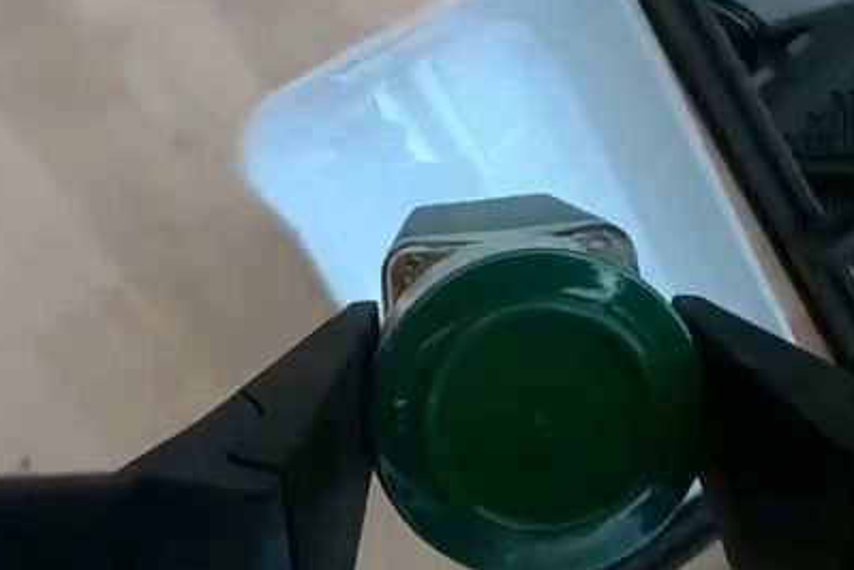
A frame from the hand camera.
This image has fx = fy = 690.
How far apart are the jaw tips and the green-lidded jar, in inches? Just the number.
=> 1
